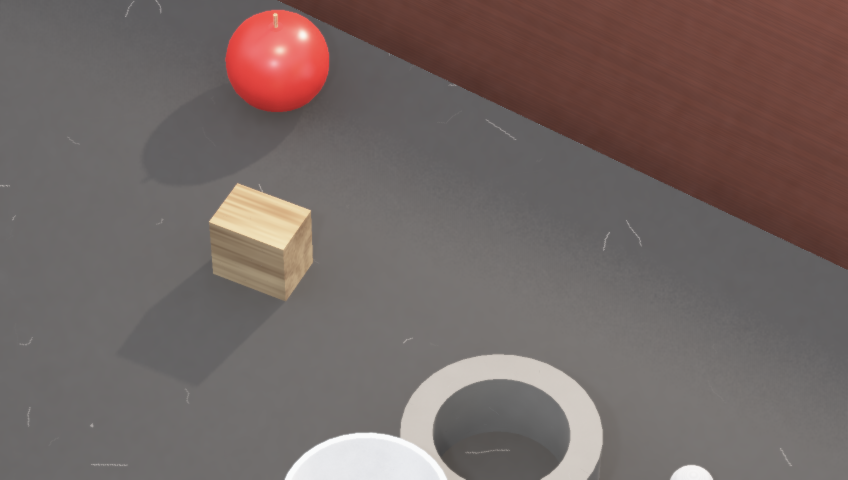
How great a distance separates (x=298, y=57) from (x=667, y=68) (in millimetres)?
552

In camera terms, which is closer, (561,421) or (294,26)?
(561,421)

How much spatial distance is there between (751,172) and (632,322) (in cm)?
60.2

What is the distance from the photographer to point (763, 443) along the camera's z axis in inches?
59.69

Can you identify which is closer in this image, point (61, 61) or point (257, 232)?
point (257, 232)

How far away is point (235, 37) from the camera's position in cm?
166.5

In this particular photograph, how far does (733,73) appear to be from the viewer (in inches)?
82.24

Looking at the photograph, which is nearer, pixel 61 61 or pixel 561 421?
pixel 561 421

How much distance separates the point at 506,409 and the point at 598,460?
78 mm

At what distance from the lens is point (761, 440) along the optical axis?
59.74 inches

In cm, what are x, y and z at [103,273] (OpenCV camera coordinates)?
(-19.3, 2.0, 159.9)

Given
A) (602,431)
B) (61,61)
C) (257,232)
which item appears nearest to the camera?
(602,431)

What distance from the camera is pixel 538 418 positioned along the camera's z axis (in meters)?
1.50

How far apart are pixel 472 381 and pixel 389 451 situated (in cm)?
9.9

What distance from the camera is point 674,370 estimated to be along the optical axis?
61.08 inches

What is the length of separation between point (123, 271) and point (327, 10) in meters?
0.78

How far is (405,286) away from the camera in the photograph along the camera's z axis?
159.3cm

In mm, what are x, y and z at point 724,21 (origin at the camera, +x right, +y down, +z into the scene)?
(233, -169, 2057)

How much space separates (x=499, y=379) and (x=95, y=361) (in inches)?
9.61

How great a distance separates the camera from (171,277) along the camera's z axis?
1.60 m

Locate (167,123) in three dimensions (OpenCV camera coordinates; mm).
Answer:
(-163, -74, 1683)

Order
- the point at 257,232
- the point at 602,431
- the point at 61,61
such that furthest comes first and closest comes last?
the point at 61,61
the point at 257,232
the point at 602,431

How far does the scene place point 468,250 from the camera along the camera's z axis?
161.3 centimetres
